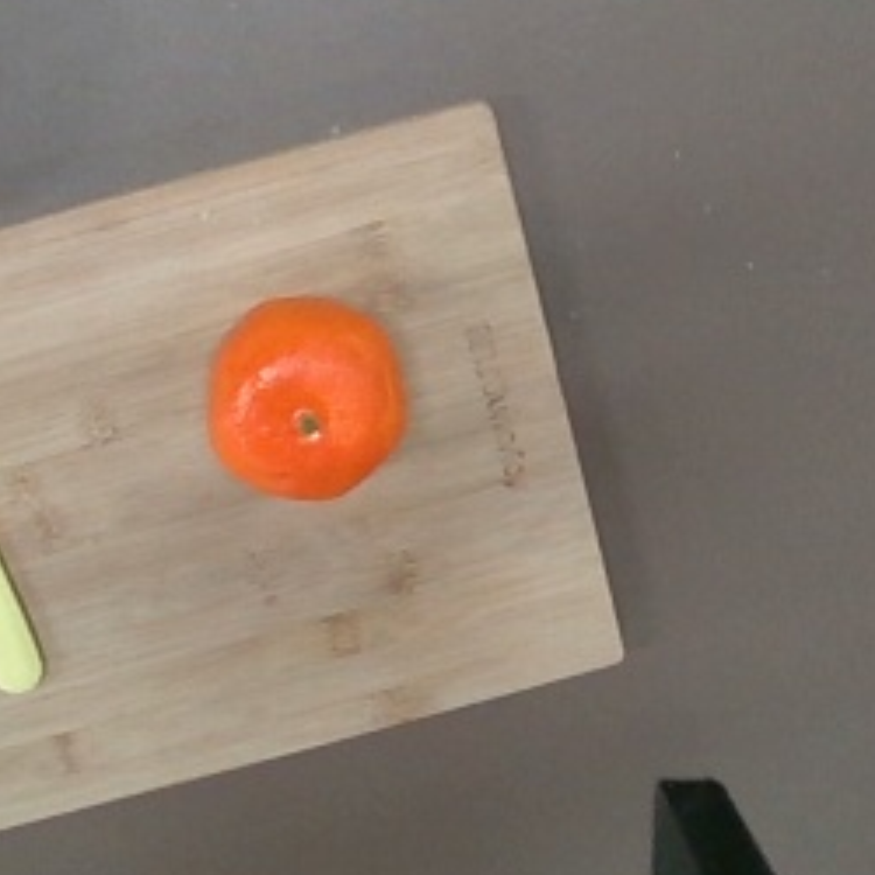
Q1. Quick check: width of the orange at pixel (306,379) in millimetres? Digits only.
A1. 68

